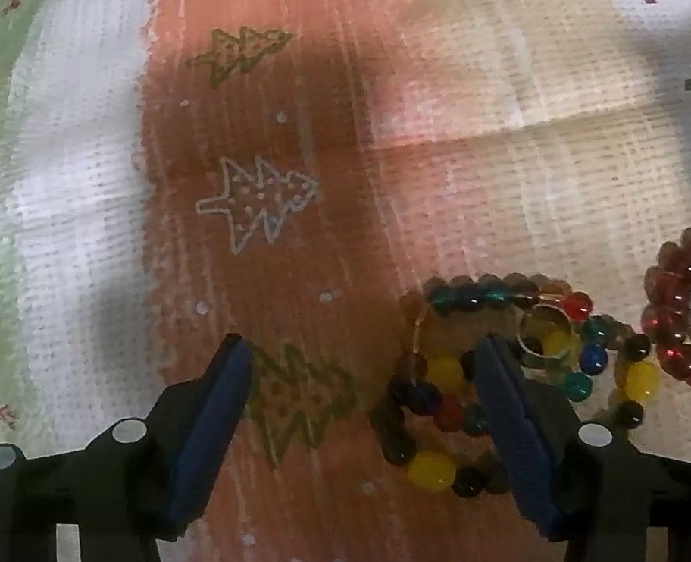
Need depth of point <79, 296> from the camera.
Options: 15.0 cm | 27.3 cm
15.0 cm
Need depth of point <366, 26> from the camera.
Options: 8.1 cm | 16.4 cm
16.4 cm
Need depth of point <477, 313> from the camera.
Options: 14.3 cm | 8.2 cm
14.3 cm
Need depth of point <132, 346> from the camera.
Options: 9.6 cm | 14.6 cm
14.6 cm
